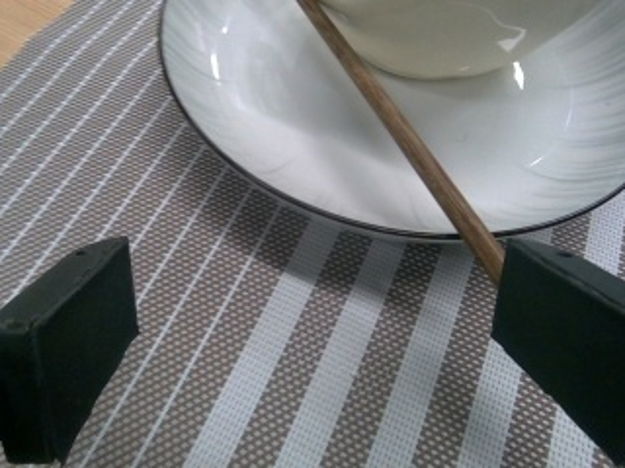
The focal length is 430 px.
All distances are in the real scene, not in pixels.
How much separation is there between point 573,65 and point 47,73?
218 mm

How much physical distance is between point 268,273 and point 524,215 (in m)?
0.081

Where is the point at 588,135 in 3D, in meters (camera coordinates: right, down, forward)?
(0.098, -0.035, 0.159)

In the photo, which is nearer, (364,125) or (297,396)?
(297,396)

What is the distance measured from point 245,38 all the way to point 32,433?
16.2 cm

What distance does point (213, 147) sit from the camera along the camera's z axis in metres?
0.123

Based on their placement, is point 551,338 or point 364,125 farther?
point 364,125

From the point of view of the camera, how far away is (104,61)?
0.178 metres

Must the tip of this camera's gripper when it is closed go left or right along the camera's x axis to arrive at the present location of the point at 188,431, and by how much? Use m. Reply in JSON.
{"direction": "left", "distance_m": 0.034}

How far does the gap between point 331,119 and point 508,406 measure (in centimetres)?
11.3

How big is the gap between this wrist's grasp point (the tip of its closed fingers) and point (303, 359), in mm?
34

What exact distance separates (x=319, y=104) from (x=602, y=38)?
0.113 metres

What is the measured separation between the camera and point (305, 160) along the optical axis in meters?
0.152

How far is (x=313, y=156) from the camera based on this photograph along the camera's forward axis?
154 mm

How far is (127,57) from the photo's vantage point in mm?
180

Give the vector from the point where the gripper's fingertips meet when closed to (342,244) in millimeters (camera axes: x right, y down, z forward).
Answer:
(11, -5, 35)

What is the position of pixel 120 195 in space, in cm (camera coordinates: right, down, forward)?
(-7.0, -1.4, 14.9)

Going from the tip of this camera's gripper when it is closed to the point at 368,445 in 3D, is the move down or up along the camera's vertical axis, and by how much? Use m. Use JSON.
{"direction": "down", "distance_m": 0.051}

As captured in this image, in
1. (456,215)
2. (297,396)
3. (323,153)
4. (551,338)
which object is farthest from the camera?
(323,153)

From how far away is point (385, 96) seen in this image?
13.9 centimetres

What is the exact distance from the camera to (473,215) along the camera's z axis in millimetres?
100

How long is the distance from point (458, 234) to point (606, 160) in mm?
78

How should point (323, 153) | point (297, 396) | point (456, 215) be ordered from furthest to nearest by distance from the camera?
point (323, 153), point (297, 396), point (456, 215)

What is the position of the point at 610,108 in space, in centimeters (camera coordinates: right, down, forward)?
(10.6, -4.5, 16.1)

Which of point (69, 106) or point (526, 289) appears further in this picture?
point (69, 106)

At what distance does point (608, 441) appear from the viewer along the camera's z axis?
0.072 m

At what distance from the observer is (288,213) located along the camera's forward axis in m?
0.152
